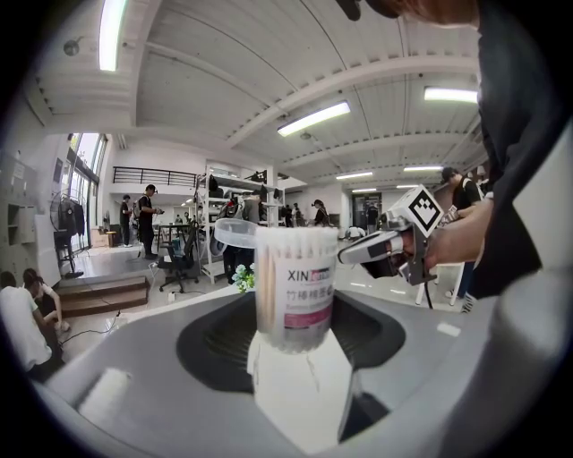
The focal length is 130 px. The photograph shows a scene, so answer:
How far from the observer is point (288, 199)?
5891 mm

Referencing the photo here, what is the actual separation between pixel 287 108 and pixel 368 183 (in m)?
5.117

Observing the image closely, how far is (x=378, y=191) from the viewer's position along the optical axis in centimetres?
516.0

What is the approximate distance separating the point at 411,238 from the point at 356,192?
20.929 feet

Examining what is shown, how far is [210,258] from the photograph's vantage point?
2017 mm

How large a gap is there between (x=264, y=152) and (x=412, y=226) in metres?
3.858

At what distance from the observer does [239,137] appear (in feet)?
7.499

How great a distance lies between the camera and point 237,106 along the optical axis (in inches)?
65.21

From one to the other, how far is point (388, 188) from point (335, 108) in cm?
535.1

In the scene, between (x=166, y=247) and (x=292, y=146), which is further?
(x=292, y=146)

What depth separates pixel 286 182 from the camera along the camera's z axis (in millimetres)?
5586

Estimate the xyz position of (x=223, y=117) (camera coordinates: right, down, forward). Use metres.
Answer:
(-1.145, -1.971, 1.871)

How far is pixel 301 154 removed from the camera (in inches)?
139.05

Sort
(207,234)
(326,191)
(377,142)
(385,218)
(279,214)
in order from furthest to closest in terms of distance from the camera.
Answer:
(326,191), (279,214), (377,142), (207,234), (385,218)

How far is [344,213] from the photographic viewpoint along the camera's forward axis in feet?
17.561

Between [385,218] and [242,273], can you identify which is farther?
[242,273]

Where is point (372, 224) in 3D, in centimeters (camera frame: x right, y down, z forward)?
(302.5, -12.6, 436.5)

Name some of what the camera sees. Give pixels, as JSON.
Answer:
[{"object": "cotton swab container", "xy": [295, 286]}]
